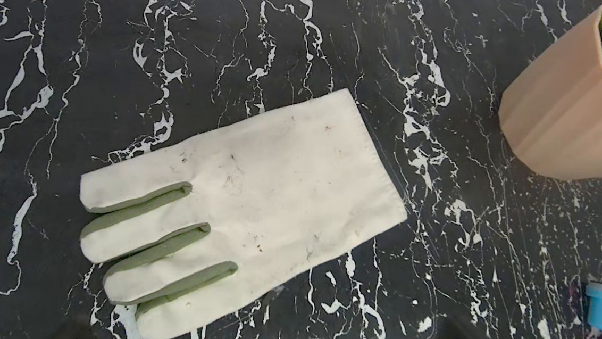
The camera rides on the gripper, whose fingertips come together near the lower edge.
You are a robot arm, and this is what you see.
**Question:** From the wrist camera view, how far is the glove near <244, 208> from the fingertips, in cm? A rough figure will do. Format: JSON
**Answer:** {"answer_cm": 20}

